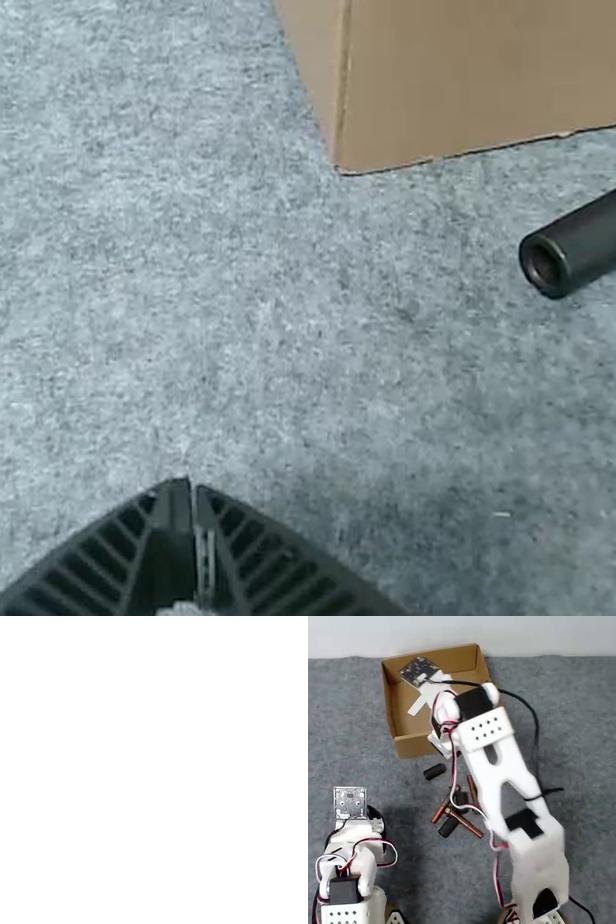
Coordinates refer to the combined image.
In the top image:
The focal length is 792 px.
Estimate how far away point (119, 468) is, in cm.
19.0
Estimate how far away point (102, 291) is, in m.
0.214
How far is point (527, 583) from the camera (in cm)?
17.3
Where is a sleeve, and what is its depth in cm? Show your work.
Location: (595, 236)
Edges: (580, 208), (613, 270)
Span in pixels = sqrt((613 - 580)**2 + (270 - 208)**2) = 70 px
True span ~ 1.7 cm
Depth = focal length * true span / span in pixels = 792 * 1.7 / 70 = 19.2 cm
